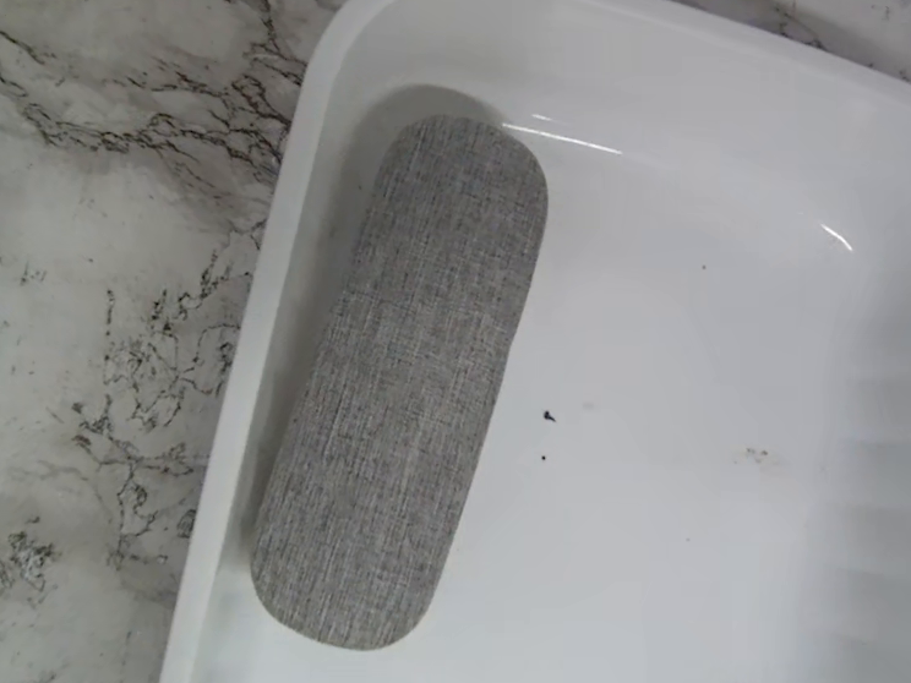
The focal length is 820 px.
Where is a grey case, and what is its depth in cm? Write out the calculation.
Pixel: (398, 376)
Edges: (317, 352), (493, 411)
Size in the image = sqrt((493 - 317)**2 + (411 - 352)**2) = 186 px
Physical size ~ 5.6 cm
Depth = focal length * physical size / size in the image = 820 * 5.6 / 186 = 24.7 cm
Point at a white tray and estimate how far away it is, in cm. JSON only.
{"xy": [719, 477], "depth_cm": 29.9}
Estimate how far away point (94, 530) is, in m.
0.263
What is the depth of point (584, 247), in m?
0.299
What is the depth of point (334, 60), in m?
0.218
